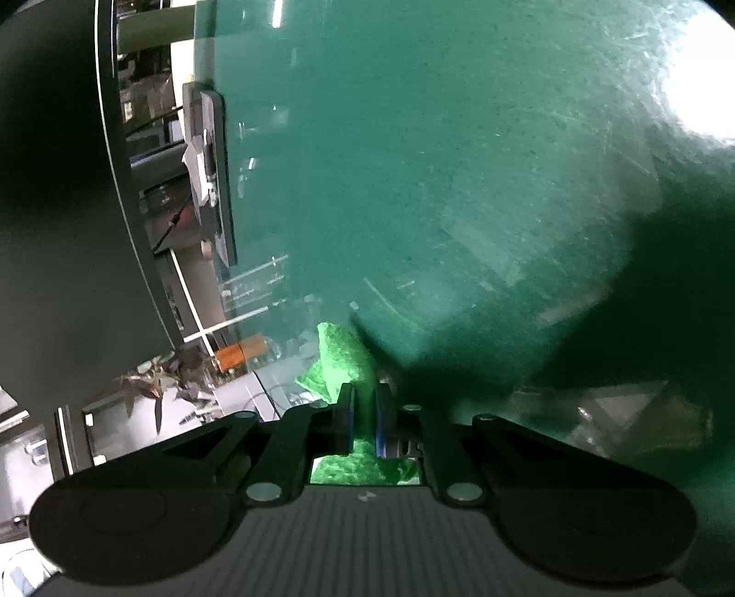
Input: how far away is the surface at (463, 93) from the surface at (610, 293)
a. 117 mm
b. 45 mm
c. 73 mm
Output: c
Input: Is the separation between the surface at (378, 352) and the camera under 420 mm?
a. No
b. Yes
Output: b
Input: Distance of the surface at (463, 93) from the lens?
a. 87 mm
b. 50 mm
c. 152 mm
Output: a
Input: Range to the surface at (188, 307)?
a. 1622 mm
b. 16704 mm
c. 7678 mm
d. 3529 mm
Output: a
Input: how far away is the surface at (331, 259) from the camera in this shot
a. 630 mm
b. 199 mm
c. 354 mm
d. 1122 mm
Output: b
